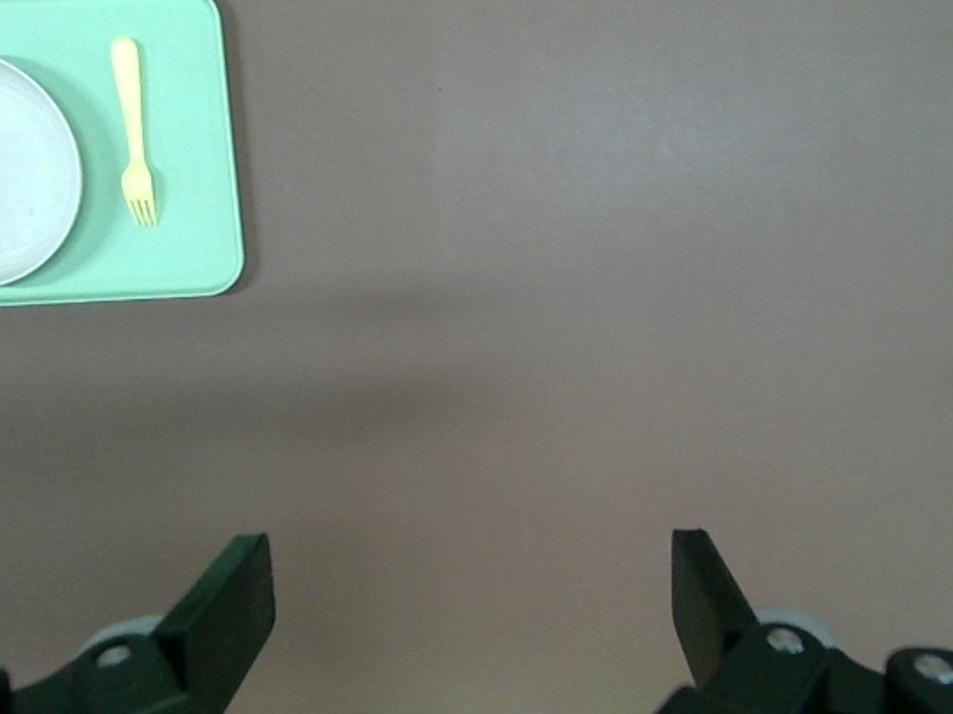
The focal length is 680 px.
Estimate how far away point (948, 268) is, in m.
0.60
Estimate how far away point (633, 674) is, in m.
0.66
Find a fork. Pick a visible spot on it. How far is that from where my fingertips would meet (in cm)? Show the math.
Where the fingertips would meet: at (473, 542), depth ≈ 16.4 cm
Fork: at (134, 125), depth ≈ 57.8 cm
Ahead = object depth - fingertip depth = 57.8 - 16.4 = 41.4 cm
Right of the fingertips ≈ -31.8 cm
Down from the fingertips ≈ -20.5 cm
Total distance = sqrt(ahead^2 + right^2 + down^2) = sqrt(41.4^2 + (-31.8)^2 + (-20.5)^2) = 56.1 cm
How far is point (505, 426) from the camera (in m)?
0.62
